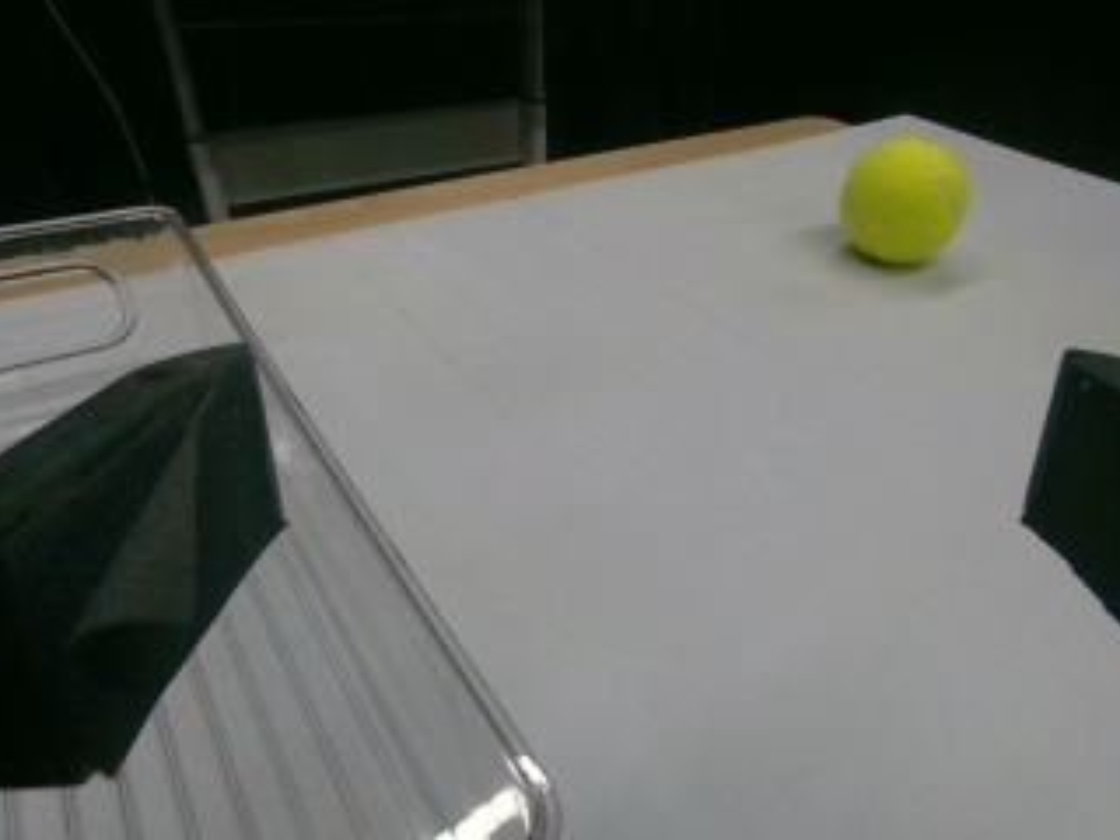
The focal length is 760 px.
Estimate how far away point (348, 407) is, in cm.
29.1
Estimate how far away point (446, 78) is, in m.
1.616
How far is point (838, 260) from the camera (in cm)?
42.6
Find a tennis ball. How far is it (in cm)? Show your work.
Location: (908, 183)
Edge pixels: (841, 197), (967, 197)
Span in the image = 967 - 841 = 126 px
Physical span ~ 6.4 cm
Distance from the camera = focal length * physical span / span in the image = 760 * 6.4 / 126 = 38.6 cm
